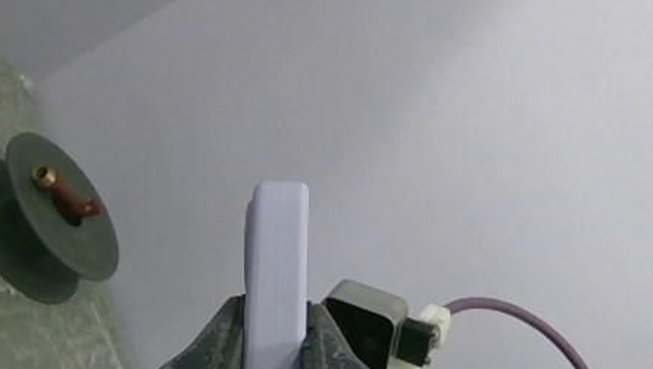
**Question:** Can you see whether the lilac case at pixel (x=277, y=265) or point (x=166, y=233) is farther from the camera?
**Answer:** point (x=166, y=233)

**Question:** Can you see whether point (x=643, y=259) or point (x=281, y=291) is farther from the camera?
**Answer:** point (x=643, y=259)

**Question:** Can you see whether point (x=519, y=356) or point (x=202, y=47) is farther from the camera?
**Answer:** point (x=202, y=47)

